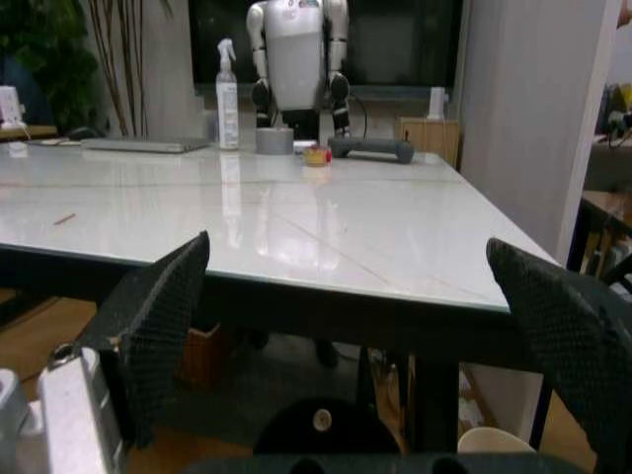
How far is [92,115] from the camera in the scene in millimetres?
2961

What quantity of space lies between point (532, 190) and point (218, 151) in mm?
810

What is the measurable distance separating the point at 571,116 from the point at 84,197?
904mm

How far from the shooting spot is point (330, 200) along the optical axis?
0.47m

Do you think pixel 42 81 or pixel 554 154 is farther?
pixel 42 81

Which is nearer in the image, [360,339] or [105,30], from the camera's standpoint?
[360,339]

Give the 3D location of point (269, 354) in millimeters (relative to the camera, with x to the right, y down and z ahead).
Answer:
(-190, 373, 1375)

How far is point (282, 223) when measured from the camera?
14.80 inches

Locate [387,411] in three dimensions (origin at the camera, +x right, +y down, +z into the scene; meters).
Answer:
(0.291, 0.508, 1.248)

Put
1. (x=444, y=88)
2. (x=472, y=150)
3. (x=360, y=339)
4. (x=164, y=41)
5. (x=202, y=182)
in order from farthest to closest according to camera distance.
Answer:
(x=164, y=41) → (x=444, y=88) → (x=472, y=150) → (x=202, y=182) → (x=360, y=339)

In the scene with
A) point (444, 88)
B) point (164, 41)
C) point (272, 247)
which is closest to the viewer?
point (272, 247)

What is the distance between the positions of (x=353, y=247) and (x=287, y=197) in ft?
0.60

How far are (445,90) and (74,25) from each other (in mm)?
2830

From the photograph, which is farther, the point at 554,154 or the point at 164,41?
the point at 164,41

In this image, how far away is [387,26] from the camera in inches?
88.89

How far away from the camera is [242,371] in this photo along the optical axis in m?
1.28

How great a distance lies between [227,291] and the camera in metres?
0.27

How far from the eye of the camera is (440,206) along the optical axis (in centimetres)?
45.1

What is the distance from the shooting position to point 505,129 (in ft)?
3.04

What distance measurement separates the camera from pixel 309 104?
108.2 cm

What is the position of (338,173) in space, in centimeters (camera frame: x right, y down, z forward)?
(5.0, -9.8, 64.7)

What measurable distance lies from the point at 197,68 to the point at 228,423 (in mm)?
2184

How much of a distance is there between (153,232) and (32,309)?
2.10m
